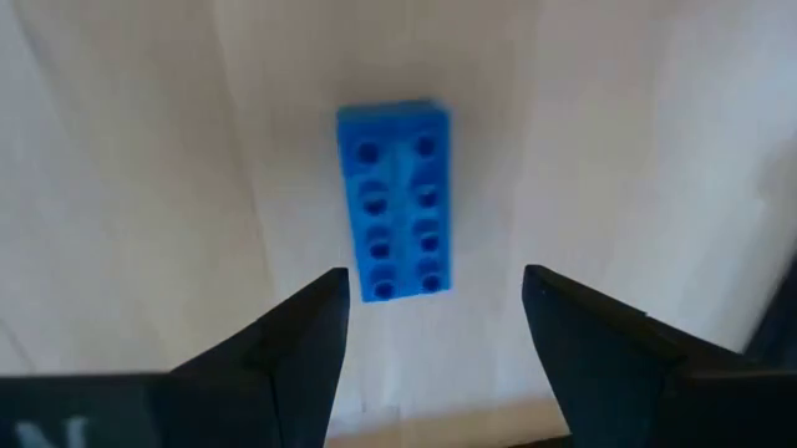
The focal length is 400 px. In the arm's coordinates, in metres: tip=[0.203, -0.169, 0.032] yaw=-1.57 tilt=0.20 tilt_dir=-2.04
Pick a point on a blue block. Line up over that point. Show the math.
Blue block: at (395, 202)
Going straight down, the gripper lands at: (411, 232)
Gap right in the image ≈ -0.006 m
Gap up in the image ≈ 0.012 m
Image right, in the arm's axes = (cos(yaw), sin(yaw)) = (cos(-1.57), sin(-1.57)) = (0.001, -1.000)
Image up, in the arm's axes = (-sin(yaw), cos(yaw)) = (1.000, 0.001)
Move = gap right × image right + gap up × image up = -0.006 × (0.001, -1.000) + 0.012 × (1.000, 0.001) = (0.012, 0.006) m
Goal = tip + move = (0.203, -0.169) + (0.012, 0.006) = (0.215, -0.163) m
Length of the move = √(0.012² + 0.006²) = 0.013 m
Already lined up (within 0.02 m)? 0.013 < 0.02, so yes
